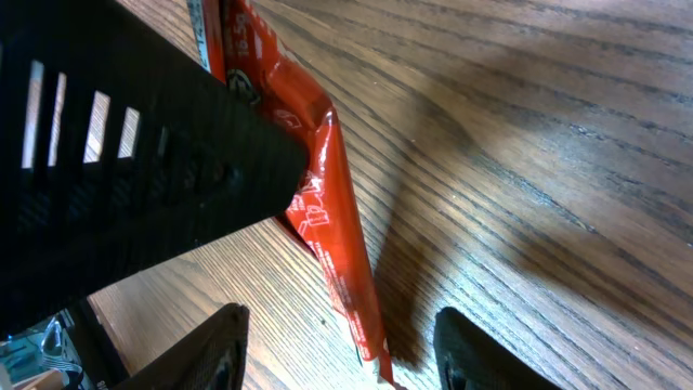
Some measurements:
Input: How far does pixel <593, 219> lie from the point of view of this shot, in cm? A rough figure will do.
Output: about 9 cm
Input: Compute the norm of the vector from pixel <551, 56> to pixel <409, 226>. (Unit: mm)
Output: about 68 mm
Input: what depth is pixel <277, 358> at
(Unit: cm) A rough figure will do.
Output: about 19 cm
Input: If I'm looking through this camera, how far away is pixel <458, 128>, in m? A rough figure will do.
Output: about 0.11 m
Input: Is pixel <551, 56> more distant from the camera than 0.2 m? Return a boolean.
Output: false
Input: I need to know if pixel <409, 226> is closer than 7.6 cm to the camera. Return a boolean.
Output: false
